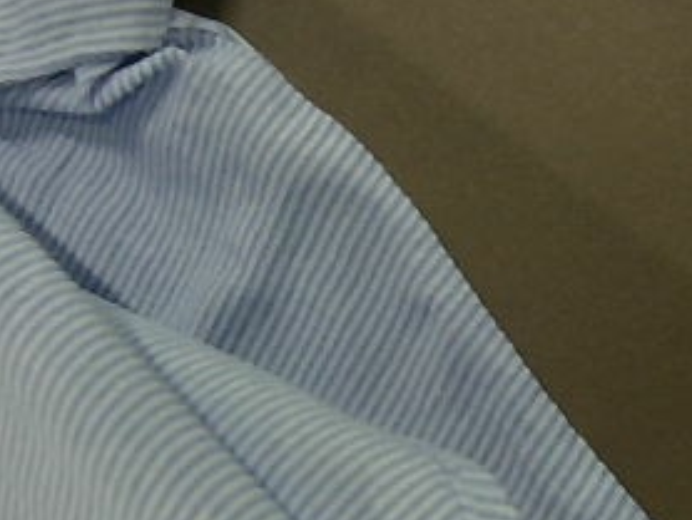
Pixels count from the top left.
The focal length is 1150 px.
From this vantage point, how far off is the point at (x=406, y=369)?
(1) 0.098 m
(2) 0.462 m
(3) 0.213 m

3

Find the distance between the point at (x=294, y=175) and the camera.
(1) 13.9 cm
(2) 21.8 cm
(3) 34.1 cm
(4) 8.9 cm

2

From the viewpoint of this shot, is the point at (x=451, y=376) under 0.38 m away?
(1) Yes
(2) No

1

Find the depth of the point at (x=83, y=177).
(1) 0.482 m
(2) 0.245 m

2

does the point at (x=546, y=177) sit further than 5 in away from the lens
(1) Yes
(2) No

1

